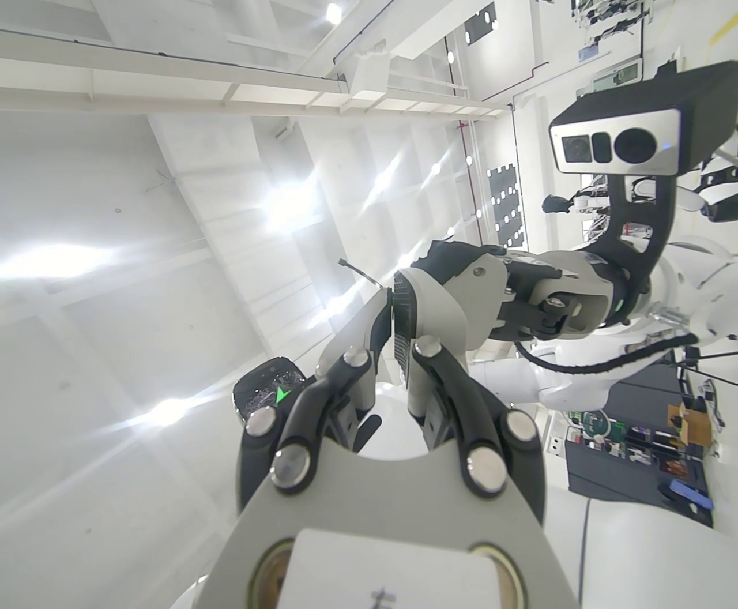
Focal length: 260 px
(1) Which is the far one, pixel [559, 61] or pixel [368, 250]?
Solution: Pixel [559, 61]
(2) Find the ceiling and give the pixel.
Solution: [116, 173]
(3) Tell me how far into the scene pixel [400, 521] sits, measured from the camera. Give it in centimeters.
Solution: Approximately 5 centimeters
